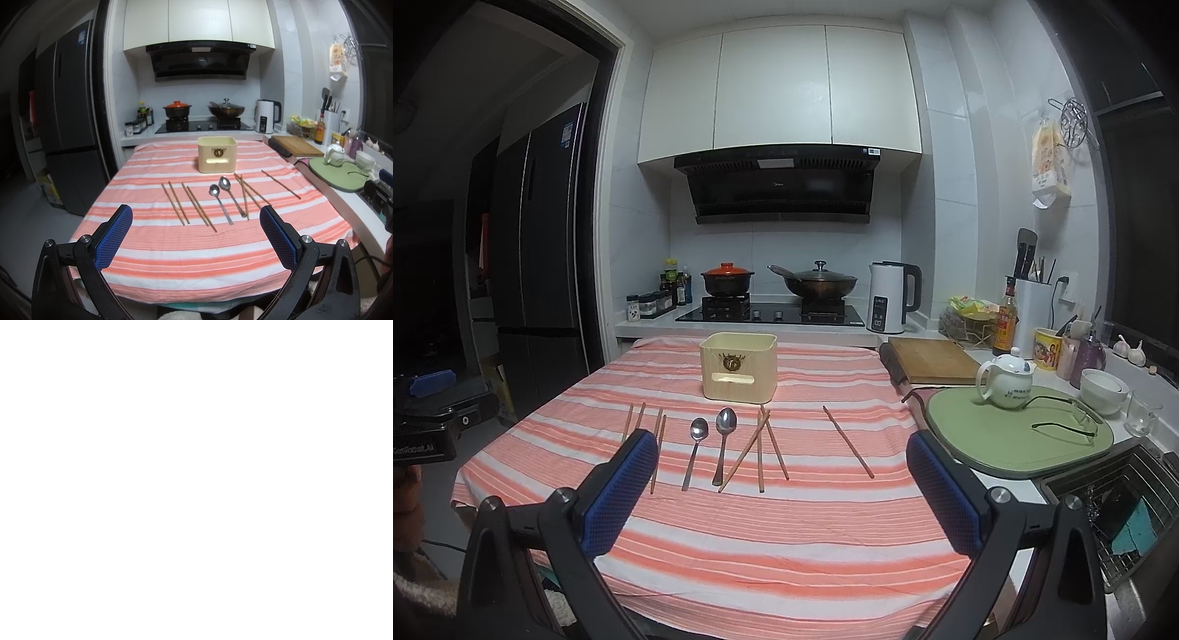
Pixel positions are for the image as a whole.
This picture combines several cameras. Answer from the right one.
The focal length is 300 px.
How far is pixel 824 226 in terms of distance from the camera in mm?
1490

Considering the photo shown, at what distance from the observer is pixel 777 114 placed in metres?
1.013

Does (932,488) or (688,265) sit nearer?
(932,488)

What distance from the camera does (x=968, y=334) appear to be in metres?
0.885

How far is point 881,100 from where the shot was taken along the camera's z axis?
93.6 cm

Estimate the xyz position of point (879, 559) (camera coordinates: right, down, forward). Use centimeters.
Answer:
(11.6, 25.6, 27.2)

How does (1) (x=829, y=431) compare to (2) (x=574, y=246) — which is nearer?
(1) (x=829, y=431)

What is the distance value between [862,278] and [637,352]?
3.780 feet

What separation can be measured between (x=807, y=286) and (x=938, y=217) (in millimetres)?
596

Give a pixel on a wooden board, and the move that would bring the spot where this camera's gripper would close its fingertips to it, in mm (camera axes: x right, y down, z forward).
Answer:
[931,359], offset (382, 14, 571)

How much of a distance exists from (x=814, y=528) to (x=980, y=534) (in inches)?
13.08

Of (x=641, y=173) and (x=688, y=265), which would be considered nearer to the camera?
(x=641, y=173)

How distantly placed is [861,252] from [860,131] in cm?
64.4

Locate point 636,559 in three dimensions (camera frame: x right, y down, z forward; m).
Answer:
(-0.169, 0.256, 0.254)

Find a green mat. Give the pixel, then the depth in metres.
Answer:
(1017,438), 0.353 metres

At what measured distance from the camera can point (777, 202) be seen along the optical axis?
1346mm

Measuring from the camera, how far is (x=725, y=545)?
11.80 inches

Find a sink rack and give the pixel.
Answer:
(1121,517)

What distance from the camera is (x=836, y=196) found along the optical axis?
129.7 cm

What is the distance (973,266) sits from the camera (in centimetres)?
98.1

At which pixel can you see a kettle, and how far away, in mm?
(889, 303), 980 mm

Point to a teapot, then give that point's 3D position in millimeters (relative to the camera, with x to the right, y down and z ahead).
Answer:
[1007,382], at (407, 75, 427)
